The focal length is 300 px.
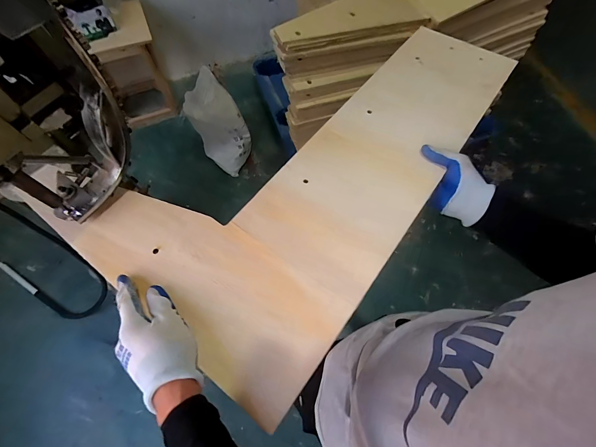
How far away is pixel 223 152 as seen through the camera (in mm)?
1657

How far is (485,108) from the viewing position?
56.0 cm

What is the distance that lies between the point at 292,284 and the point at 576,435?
0.292 meters

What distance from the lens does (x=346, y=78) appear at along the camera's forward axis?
41.24 inches

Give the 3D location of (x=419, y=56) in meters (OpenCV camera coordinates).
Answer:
(0.255, -0.350, 0.626)

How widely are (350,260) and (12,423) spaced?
5.456 feet

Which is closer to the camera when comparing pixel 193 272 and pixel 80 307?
pixel 193 272

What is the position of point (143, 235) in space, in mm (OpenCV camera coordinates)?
(-230, 18, 438)

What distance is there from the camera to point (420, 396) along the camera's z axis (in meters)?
0.283

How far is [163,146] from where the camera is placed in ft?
5.462

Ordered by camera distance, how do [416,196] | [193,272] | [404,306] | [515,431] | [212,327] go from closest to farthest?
[515,431]
[212,327]
[193,272]
[416,196]
[404,306]

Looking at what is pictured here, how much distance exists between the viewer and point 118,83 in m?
1.641

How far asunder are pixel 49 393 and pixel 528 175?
8.696 feet

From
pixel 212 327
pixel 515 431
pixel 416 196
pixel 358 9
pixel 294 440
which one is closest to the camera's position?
pixel 515 431

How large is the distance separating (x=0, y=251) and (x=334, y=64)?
1.847 metres

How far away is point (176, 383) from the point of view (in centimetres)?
31.1

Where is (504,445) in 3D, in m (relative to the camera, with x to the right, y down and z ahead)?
(0.127, 0.137, 0.182)

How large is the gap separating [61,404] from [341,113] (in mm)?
1619

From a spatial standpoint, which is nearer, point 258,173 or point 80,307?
point 80,307

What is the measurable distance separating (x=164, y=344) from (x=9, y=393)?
61.47 inches

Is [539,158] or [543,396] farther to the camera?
[539,158]

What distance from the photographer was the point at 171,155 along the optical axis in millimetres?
1673

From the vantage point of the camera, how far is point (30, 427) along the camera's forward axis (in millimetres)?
1193
